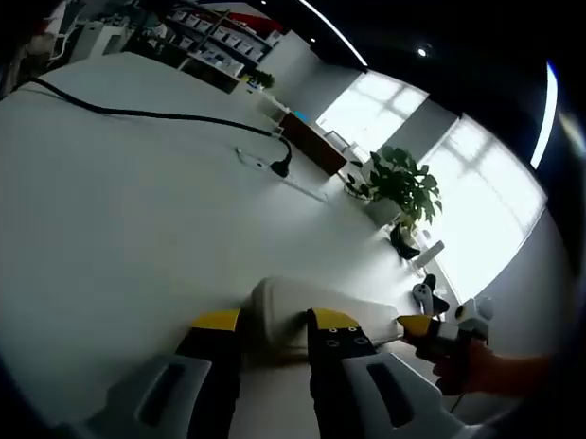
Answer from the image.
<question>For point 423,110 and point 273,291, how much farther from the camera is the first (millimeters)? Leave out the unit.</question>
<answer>2194</answer>
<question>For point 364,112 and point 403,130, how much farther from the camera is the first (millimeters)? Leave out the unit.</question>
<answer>724</answer>
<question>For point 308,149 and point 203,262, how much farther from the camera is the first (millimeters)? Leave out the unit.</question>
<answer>620</answer>
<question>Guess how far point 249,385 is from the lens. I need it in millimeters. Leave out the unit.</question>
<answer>91</answer>
